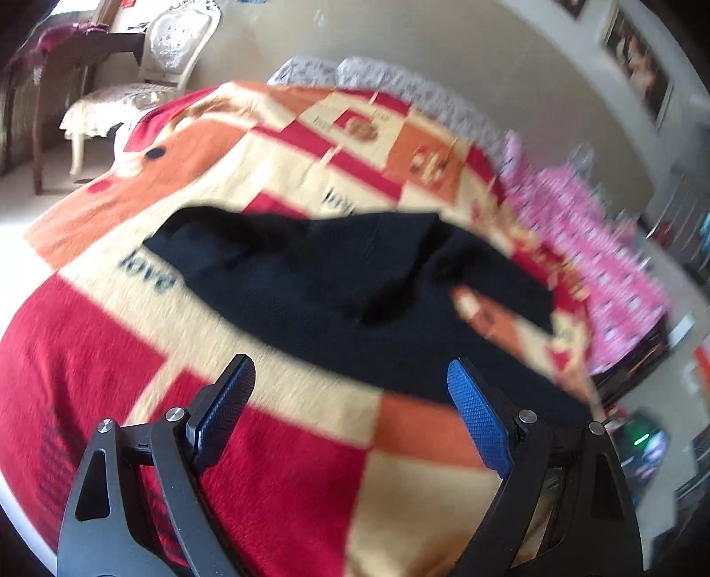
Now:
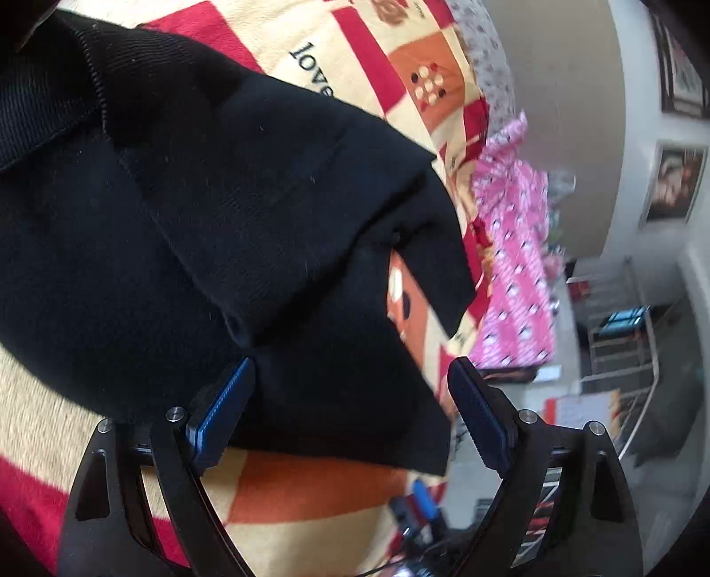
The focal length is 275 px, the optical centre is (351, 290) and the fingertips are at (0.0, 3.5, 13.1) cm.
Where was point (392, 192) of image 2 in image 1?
[419, 242]
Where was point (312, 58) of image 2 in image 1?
[337, 196]
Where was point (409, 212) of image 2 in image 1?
[443, 251]
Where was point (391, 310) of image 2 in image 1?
[471, 321]
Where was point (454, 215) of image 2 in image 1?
[484, 241]
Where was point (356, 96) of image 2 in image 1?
[373, 205]
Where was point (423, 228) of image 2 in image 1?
[471, 260]
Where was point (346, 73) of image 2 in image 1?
[359, 195]
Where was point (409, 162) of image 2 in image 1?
[420, 222]
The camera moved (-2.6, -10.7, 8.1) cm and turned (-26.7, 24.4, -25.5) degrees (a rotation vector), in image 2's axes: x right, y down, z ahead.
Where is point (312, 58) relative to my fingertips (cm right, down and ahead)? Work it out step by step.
Match in image 1: (337, 196)
Lens distortion: too large to triangulate
Depth by eye ≈ 14.7 cm
Right of the camera ≈ -2.9 cm
Down from the camera ≈ -17.1 cm
From the fingertips = (right, down, depth) - fingertips = (-2.9, -17.1, 14.7) - (0.0, 3.5, 13.1) = (-2.9, -20.6, 1.6) cm
Is that point where the fingertips would close? no
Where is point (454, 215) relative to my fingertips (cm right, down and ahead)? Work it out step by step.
Match in image 1: (484, 241)
Lens distortion: too large to triangulate
Depth by eye ≈ 31.0 cm
Right of the camera ≈ 12.5 cm
Down from the camera ≈ -9.1 cm
From the fingertips = (right, down, depth) - fingertips = (12.5, -9.1, 31.0) - (0.0, 3.5, 13.1) = (12.5, -12.6, 17.9) cm
Is that point where the fingertips would close? no
